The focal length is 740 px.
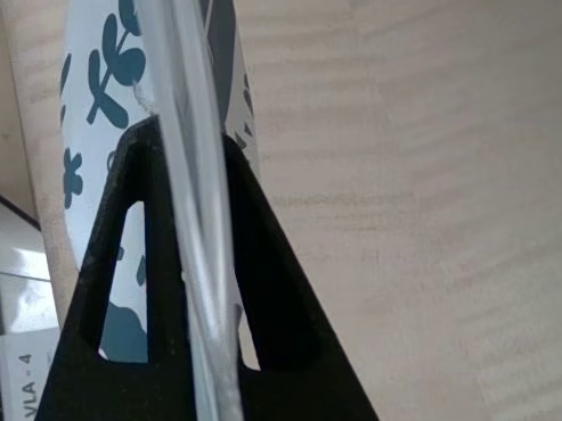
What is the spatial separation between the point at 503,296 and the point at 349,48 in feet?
0.333

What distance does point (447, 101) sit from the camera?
11.10 inches

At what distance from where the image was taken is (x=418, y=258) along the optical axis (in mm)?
264

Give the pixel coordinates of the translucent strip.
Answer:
(178,130)

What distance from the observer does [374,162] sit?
0.272 m

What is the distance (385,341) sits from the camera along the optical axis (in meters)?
0.255

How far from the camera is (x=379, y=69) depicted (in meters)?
0.282

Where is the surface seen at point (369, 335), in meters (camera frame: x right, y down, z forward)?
(0.028, 0.040, 0.255)

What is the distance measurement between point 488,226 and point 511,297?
0.024 meters

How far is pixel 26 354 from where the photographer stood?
763mm

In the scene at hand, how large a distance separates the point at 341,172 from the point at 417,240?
0.034m

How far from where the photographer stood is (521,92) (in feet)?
0.938

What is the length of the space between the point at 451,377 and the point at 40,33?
191 mm

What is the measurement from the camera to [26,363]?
76.3 centimetres

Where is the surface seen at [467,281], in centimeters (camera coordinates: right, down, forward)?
(6.0, 2.3, 26.4)
